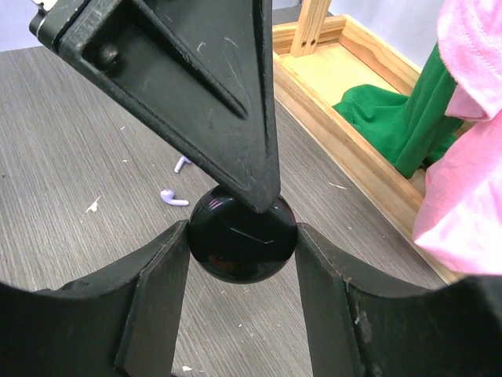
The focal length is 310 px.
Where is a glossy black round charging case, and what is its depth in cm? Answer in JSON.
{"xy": [241, 236], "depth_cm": 12.9}
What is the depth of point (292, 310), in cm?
29.9
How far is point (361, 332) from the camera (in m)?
0.061
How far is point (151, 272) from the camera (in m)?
0.091
